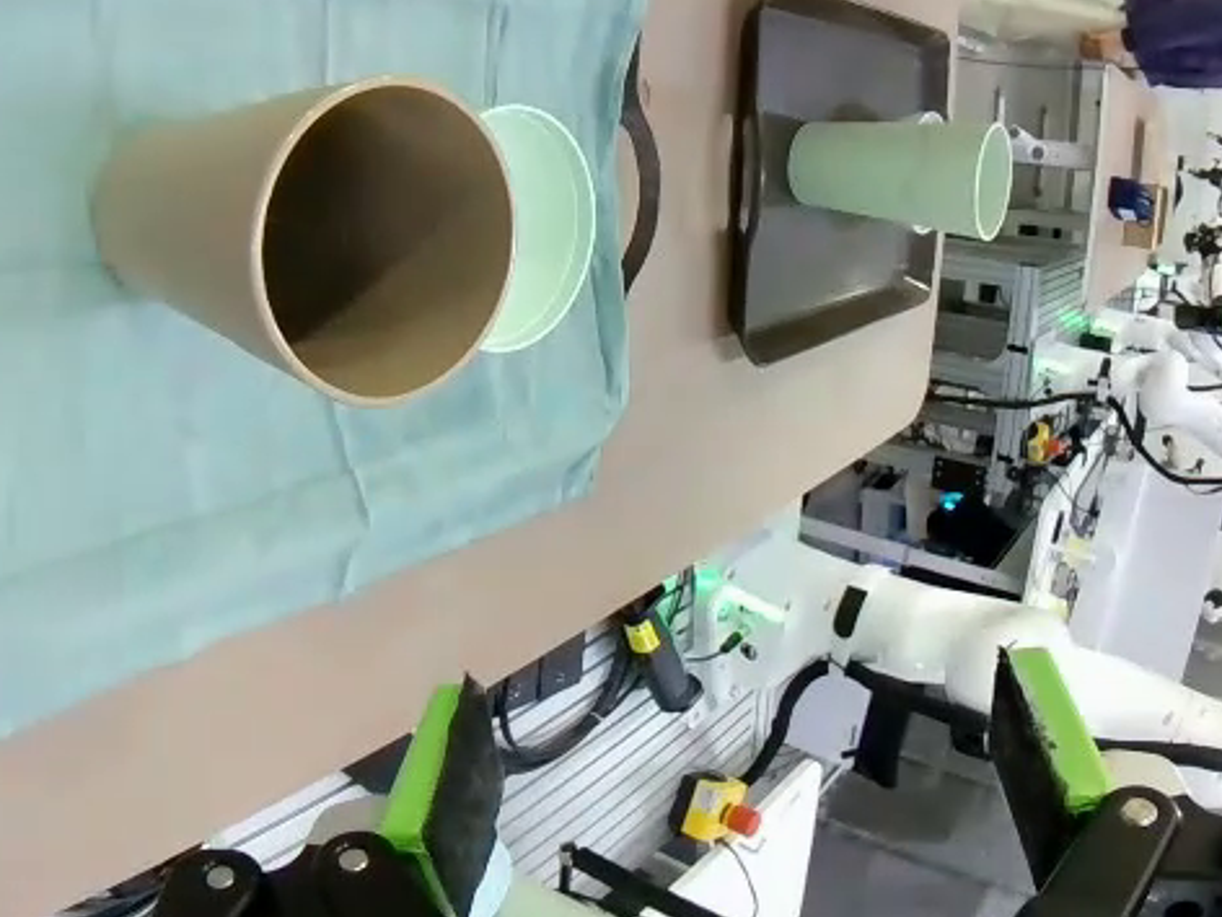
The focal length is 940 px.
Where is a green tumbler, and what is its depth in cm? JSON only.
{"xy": [941, 174], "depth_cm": 64.4}
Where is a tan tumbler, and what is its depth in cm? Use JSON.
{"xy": [324, 224], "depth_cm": 31.4}
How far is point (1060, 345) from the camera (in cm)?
246.5
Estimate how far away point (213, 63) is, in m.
0.33
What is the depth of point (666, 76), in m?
0.59
